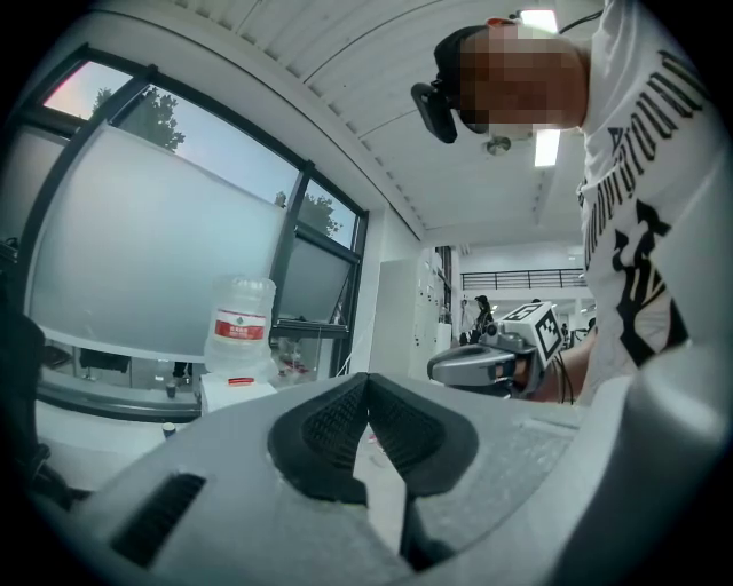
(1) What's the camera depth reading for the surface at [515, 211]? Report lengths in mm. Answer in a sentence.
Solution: The depth of the surface at [515, 211] is 1876 mm.
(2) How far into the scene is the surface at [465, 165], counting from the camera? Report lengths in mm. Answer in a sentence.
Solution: The scene depth at the surface at [465, 165] is 1479 mm.
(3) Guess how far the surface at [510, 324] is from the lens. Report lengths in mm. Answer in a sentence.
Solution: Along the camera's viewing axis, the surface at [510, 324] is 201 mm out.
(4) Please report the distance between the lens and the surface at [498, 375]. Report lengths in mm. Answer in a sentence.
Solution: Measured from the camera, the surface at [498, 375] is 166 mm away.
